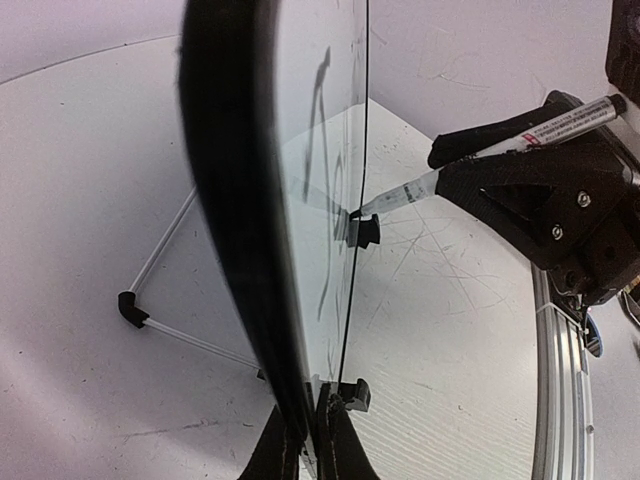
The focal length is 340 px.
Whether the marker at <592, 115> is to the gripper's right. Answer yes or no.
Yes
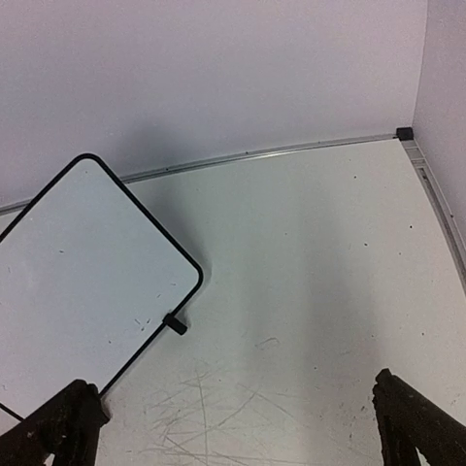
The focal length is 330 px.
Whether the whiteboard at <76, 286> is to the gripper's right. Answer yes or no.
No
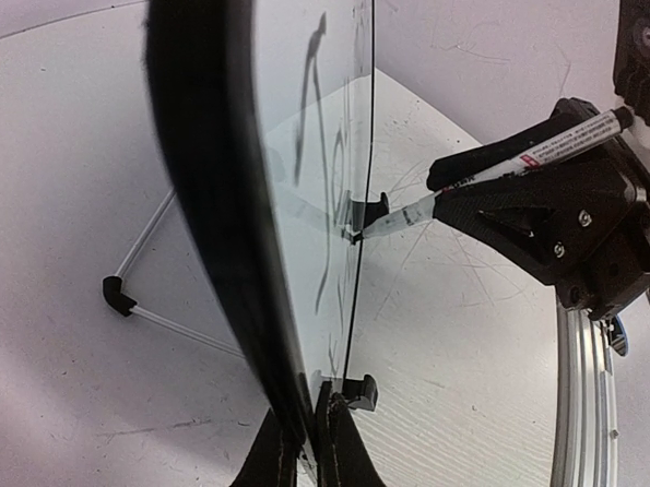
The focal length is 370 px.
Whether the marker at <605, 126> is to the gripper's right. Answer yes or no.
Yes
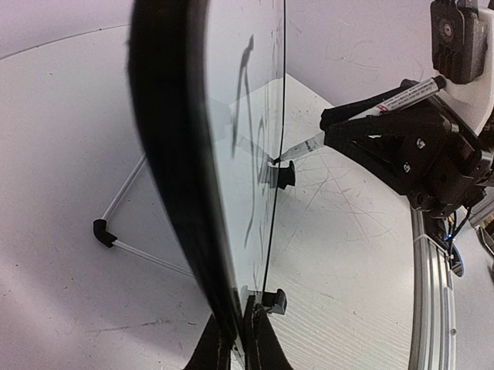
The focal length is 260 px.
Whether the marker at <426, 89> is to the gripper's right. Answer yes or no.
Yes
